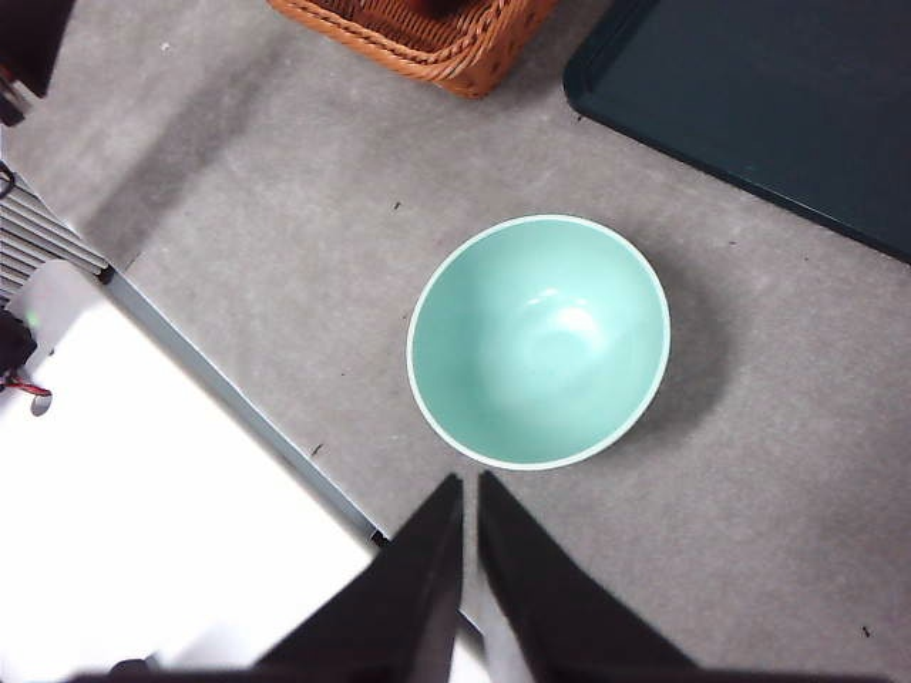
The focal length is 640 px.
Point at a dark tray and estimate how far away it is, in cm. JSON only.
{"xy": [769, 100], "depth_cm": 33.8}
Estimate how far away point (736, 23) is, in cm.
36.0
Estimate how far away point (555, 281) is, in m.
0.34
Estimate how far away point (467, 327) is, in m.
0.34
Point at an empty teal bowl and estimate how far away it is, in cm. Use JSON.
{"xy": [538, 342], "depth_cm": 34.2}
